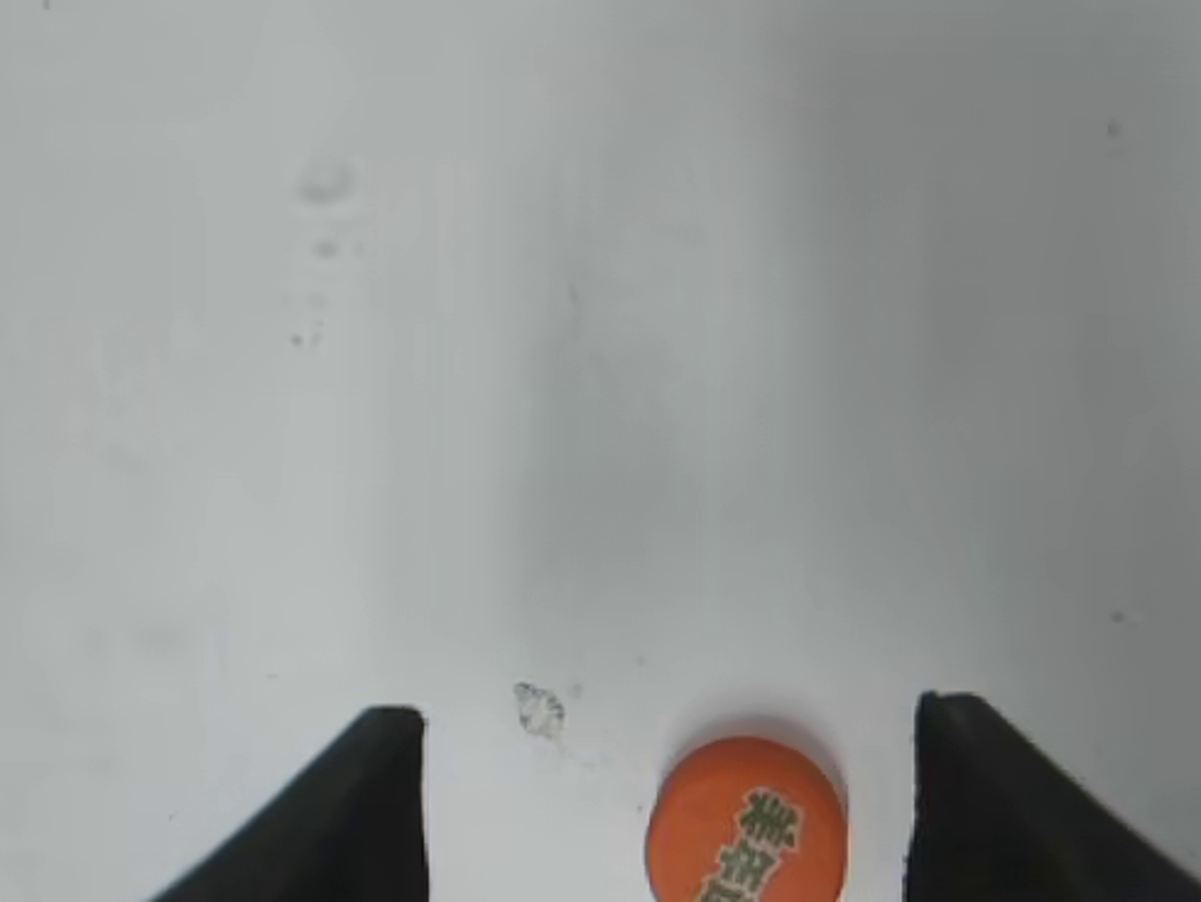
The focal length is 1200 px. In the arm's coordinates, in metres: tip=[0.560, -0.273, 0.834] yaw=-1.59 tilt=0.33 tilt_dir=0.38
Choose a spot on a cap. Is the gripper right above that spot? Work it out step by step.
Cap: pixel (748, 846)
Where the gripper would land: (713, 673)
Gap right in the image ≈ 0.006 m
Gap up in the image ≈ -0.021 m
Image right, in the arm's axes = (cos(yaw), sin(yaw)) = (cos(-1.59), sin(-1.59)) = (-0.019, -1.000)
Image up, in the arm's axes = (-sin(yaw), cos(yaw)) = (1.000, -0.019)
Move = gap right × image right + gap up × image up = 0.006 × (-0.019, -1.000) + (-0.021) × (1.000, -0.019) = (-0.021, -0.006) m
New position = tip + move = (0.560, -0.273) + (-0.021, -0.006) = (0.539, -0.279) m
Length of the move = √((-0.021)² + (-0.006)²) = 0.022 m
Lined up (within 0.02 m)? 0.022 ≥ 0.02, so no
